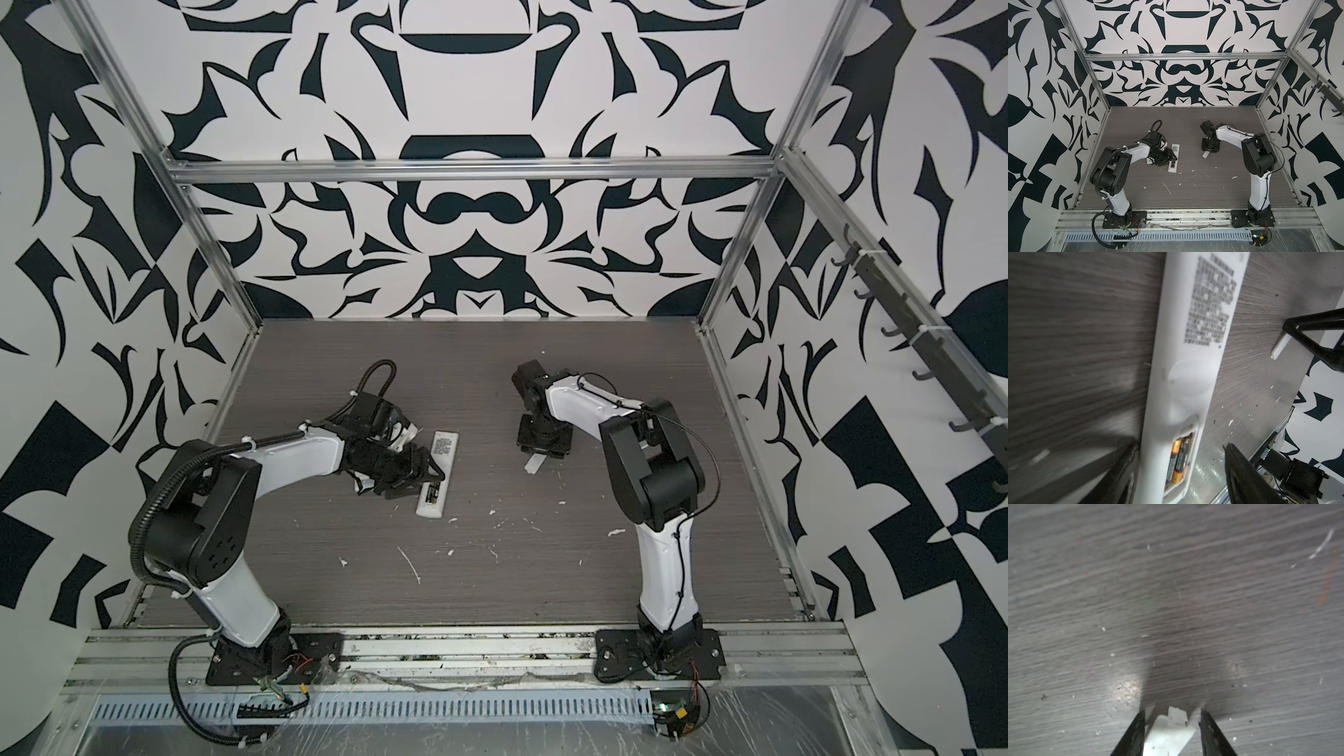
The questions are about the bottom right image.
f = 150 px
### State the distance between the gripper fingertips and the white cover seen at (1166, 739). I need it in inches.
0.6 in

